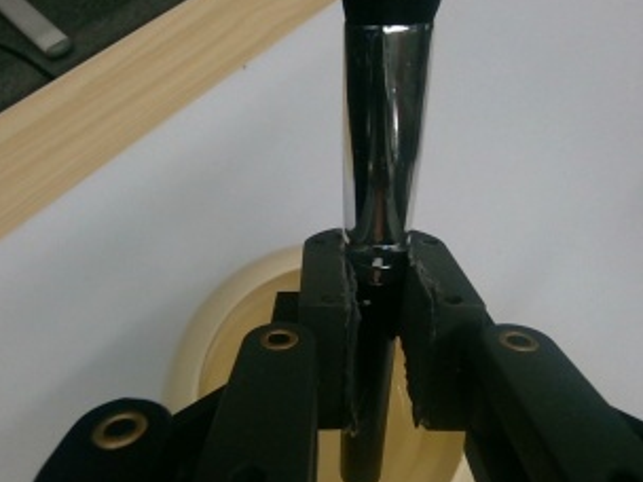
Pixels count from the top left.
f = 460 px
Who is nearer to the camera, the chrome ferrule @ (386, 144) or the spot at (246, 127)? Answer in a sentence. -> Between the chrome ferrule @ (386, 144) and the spot at (246, 127), the one that comes first in depth is the chrome ferrule @ (386, 144).
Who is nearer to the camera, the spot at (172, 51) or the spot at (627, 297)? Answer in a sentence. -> Between the spot at (172, 51) and the spot at (627, 297), the one that comes first in depth is the spot at (627, 297).
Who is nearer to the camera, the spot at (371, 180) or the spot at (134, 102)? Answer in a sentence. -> Between the spot at (371, 180) and the spot at (134, 102), the one that comes first in depth is the spot at (371, 180).
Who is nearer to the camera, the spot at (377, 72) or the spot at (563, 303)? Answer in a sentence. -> Between the spot at (377, 72) and the spot at (563, 303), the one that comes first in depth is the spot at (377, 72).
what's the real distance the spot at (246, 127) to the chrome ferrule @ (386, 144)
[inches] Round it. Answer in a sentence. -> The 3D distance between the spot at (246, 127) and the chrome ferrule @ (386, 144) comes to 9 inches.
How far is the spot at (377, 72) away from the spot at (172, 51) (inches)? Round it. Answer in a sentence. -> The vector from the spot at (377, 72) to the spot at (172, 51) has a length of 12 inches.
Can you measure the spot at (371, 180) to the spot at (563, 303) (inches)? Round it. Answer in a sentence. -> A straight line from the spot at (371, 180) to the spot at (563, 303) would be 8 inches long.
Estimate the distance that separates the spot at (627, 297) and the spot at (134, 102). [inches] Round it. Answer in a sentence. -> The distance from the spot at (627, 297) to the spot at (134, 102) is 13 inches.
